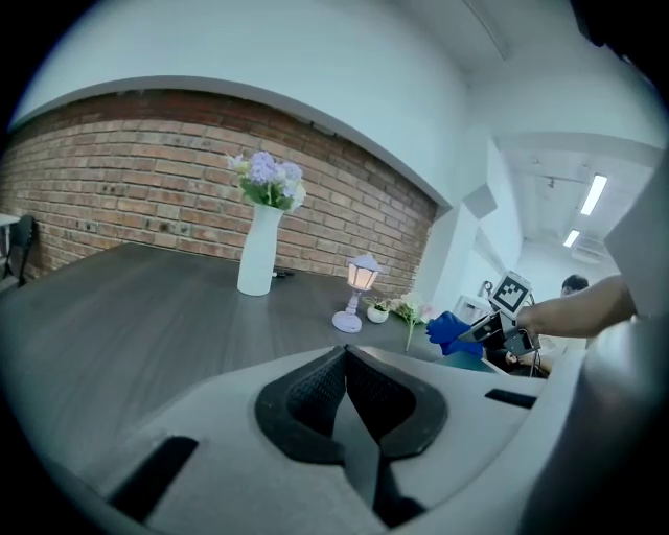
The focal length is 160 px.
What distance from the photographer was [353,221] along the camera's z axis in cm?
79.6

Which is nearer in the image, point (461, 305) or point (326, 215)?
point (326, 215)

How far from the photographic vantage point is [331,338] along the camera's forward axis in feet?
1.045

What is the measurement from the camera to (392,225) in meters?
0.914

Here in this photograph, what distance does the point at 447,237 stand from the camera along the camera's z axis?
0.971 meters

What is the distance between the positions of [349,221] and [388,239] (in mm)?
296

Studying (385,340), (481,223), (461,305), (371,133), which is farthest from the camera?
(461,305)

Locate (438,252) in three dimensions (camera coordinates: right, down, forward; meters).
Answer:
(0.726, -0.110, 1.023)

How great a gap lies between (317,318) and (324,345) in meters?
0.100

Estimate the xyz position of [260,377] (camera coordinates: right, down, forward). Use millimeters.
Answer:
(-38, 55, 65)

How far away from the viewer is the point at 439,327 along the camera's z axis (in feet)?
1.023

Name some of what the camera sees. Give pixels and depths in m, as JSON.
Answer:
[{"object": "blue cloth", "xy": [450, 332], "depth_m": 0.294}]

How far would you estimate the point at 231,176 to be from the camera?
0.507 m

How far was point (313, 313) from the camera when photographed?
0.395 m

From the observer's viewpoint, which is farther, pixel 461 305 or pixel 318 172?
pixel 461 305

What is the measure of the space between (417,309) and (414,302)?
3.0 centimetres

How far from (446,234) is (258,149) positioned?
47.89 inches

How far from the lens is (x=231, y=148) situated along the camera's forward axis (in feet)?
1.545
